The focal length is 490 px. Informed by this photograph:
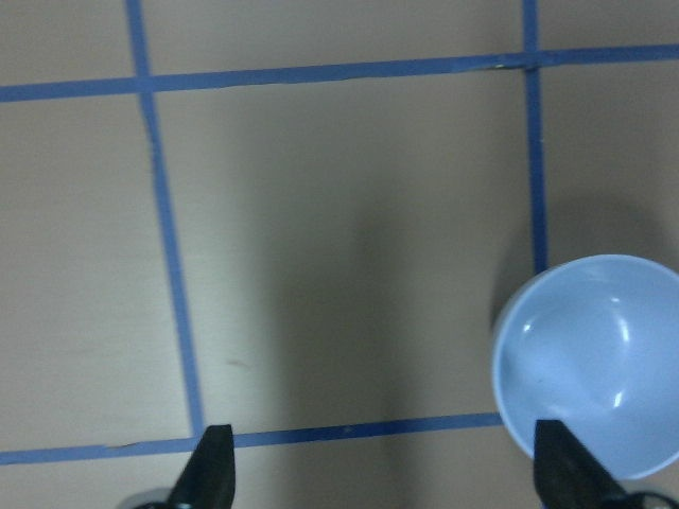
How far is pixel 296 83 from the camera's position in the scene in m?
0.31

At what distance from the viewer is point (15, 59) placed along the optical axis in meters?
0.30

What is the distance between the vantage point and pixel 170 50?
1.010 feet

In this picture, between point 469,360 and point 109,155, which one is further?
point 469,360

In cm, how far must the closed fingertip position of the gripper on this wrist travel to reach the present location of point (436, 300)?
18.2

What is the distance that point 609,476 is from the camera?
11.2 cm

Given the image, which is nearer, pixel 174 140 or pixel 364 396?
pixel 174 140

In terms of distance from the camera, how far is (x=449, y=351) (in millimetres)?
337

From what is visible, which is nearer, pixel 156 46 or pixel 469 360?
pixel 156 46

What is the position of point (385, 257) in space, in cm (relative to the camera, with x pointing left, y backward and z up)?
(-2.9, -32.7, 0.0)

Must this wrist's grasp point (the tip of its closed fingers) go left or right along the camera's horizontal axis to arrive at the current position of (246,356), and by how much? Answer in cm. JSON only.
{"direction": "left", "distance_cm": 7.7}

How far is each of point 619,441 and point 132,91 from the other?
38.8 cm

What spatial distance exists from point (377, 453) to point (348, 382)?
55 millimetres

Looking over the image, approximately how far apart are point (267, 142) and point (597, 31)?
0.735 ft

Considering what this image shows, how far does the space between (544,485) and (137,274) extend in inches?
10.67

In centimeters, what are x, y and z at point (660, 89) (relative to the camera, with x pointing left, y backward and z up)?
(-20.8, -32.1, 10.9)

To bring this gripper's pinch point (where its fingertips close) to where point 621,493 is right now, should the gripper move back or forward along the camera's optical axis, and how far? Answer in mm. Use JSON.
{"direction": "back", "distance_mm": 51}

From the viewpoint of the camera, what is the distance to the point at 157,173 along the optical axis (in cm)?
31.6

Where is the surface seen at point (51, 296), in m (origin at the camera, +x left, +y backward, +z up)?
(0.191, -0.322, -0.026)

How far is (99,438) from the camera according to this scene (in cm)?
33.5

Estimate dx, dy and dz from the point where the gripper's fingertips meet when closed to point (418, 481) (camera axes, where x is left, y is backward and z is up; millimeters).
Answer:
(-41, -187, -102)

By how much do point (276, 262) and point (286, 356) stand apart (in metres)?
0.07

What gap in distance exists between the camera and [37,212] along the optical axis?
0.32m

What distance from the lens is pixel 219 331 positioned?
0.33 m

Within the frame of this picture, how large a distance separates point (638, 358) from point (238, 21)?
345 millimetres
